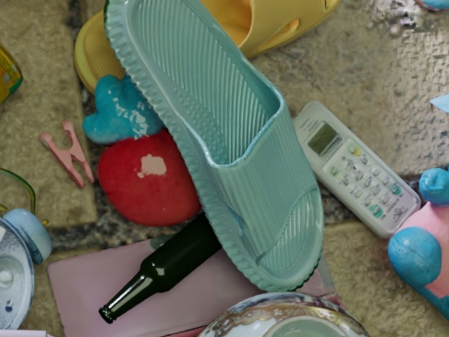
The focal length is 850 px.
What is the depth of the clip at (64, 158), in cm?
69.2
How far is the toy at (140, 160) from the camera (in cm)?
67.5
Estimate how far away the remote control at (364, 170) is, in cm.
72.7
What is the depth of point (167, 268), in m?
0.653
